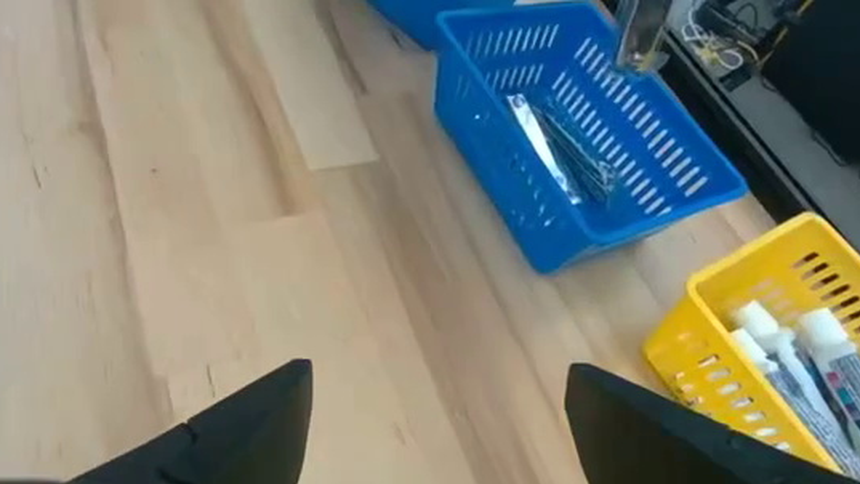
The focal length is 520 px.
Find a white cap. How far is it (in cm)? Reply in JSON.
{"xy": [751, 318], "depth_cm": 27.1}
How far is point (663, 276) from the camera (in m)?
0.30
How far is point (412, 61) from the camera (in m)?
0.34
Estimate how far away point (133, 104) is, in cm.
27.1
